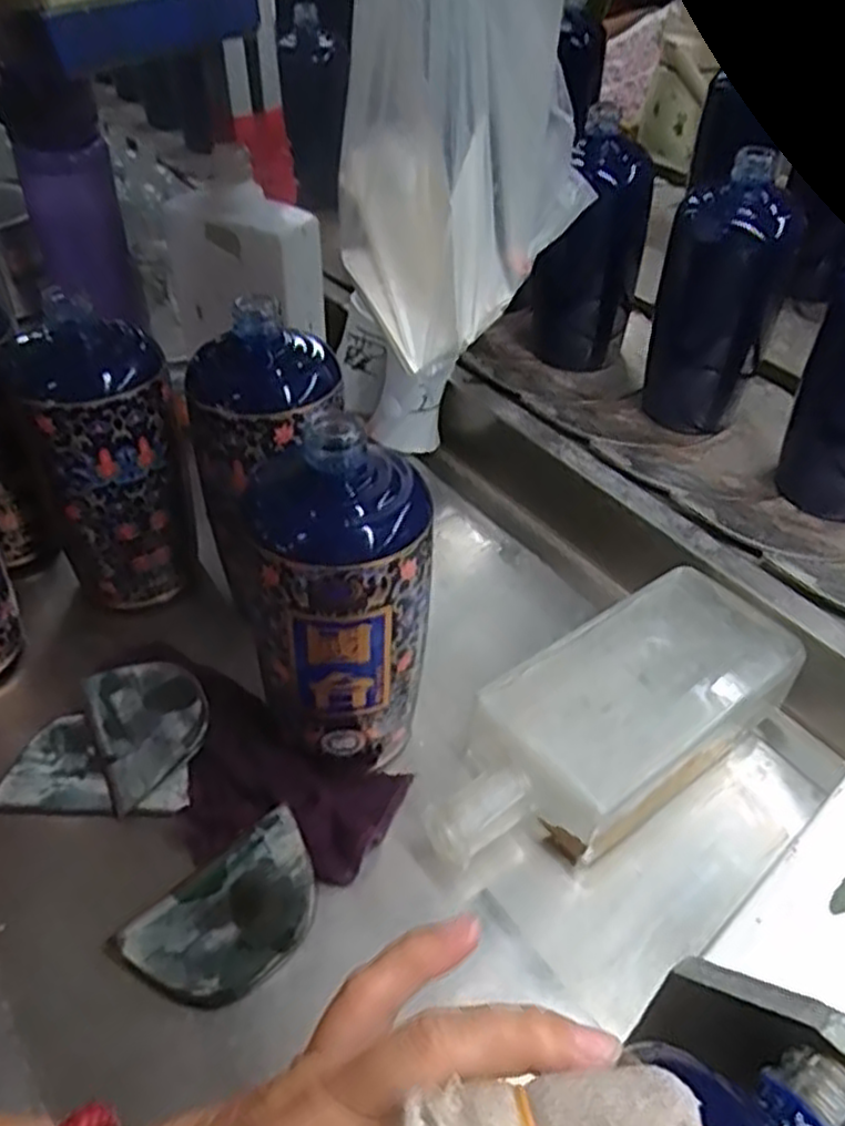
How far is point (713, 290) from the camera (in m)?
0.553
